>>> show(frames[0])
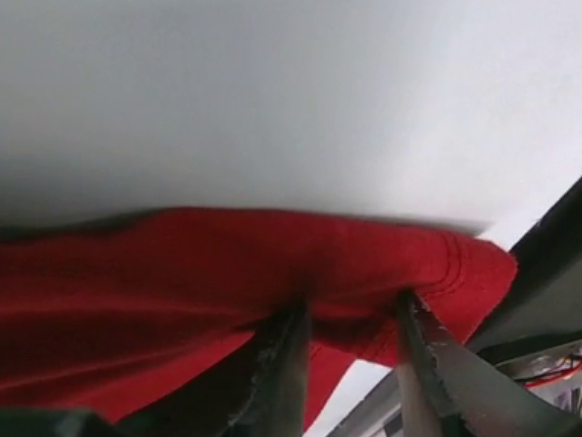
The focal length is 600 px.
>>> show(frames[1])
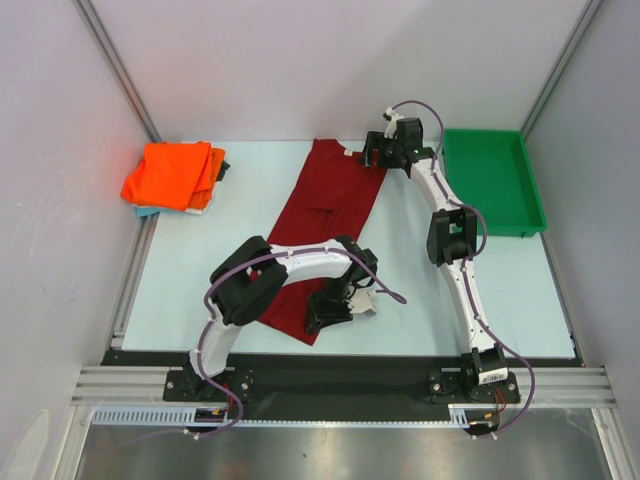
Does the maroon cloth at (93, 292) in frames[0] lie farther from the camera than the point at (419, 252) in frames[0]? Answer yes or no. no
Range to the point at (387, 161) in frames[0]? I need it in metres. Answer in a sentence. The camera is 0.111 meters from the point at (387, 161) in frames[0].
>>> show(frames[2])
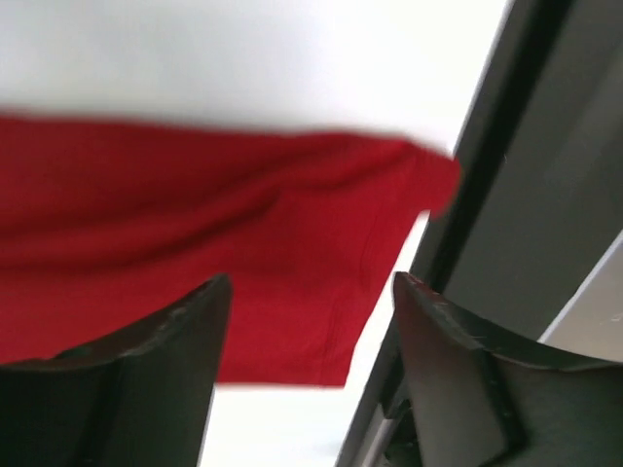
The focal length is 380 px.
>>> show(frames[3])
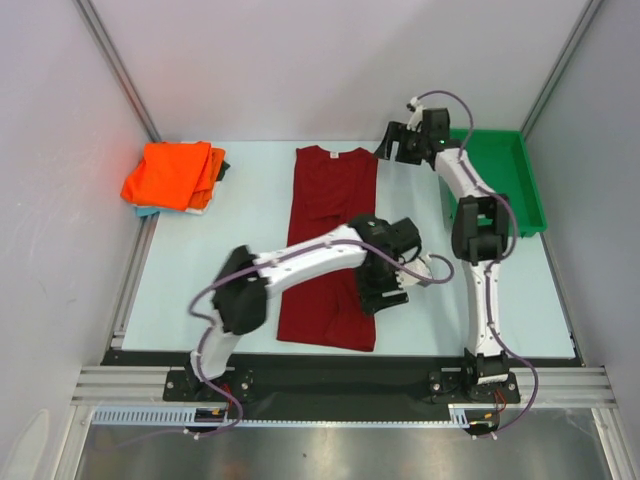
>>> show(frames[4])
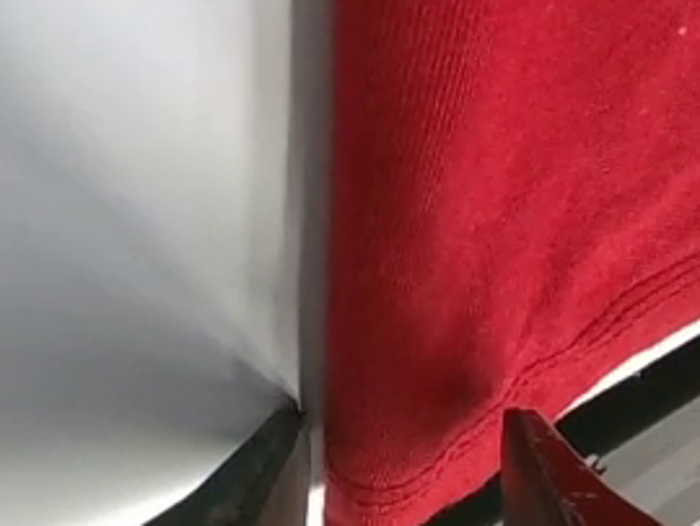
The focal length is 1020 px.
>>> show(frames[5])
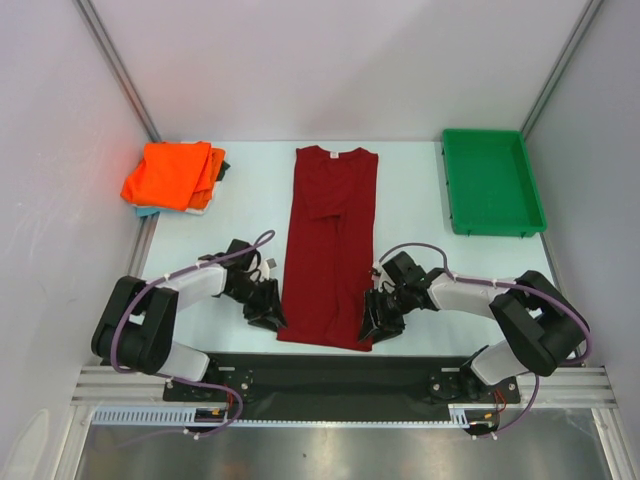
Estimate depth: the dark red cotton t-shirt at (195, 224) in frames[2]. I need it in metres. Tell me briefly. Around 0.224 meters.
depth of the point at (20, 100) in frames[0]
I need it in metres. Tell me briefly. Roughly 0.079 meters from the viewpoint.
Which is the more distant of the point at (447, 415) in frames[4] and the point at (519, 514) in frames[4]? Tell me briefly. The point at (447, 415) in frames[4], by depth.
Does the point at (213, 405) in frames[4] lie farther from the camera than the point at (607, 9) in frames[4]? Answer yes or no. yes
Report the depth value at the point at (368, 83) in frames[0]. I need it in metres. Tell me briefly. 0.091 meters.
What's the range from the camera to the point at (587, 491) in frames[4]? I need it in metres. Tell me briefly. Looks like 0.104 meters.
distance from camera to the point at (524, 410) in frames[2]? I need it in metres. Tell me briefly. 0.056 meters or so.
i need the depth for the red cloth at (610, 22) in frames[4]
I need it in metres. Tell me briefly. 0.113 meters.
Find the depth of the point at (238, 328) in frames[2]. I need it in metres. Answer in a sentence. That's 0.287 meters.
